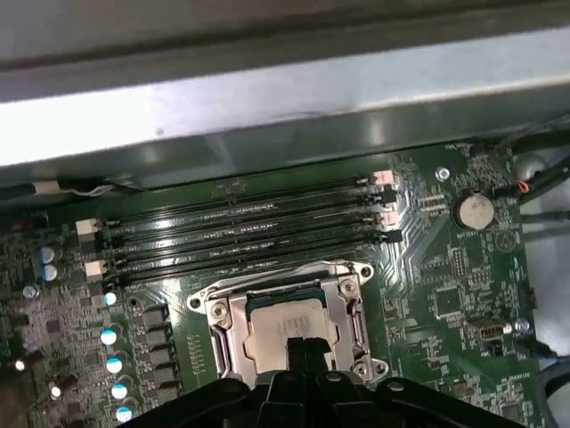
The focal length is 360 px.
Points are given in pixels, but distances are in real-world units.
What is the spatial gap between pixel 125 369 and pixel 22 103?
0.184 meters

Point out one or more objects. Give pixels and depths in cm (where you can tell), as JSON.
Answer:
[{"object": "cpu cover", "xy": [232, 337], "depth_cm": 18.6}, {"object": "thin wire lever", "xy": [294, 267]}, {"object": "coin battery", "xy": [474, 210], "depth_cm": 19.4}]

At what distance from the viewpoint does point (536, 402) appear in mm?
208

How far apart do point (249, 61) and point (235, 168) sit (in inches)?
4.78

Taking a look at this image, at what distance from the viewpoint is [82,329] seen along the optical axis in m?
0.185

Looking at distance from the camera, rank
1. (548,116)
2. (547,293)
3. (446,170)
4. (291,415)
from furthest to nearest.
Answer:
1. (547,293)
2. (446,170)
3. (548,116)
4. (291,415)

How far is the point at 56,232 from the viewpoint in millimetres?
182

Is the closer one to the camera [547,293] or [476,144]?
[476,144]

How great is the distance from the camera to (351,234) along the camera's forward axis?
7.60 inches

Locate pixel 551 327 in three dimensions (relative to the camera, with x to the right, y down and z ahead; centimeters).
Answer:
(17.0, 6.9, 22.1)

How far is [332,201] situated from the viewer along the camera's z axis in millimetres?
191

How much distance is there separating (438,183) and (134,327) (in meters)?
0.184

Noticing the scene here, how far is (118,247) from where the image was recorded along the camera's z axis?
7.07 inches

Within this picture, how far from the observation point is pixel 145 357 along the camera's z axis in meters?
0.188

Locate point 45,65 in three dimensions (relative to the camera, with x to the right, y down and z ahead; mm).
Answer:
(-26, -17, 38)

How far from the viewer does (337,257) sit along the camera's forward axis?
19.4cm

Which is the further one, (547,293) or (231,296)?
(547,293)

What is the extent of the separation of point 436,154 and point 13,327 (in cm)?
24.5
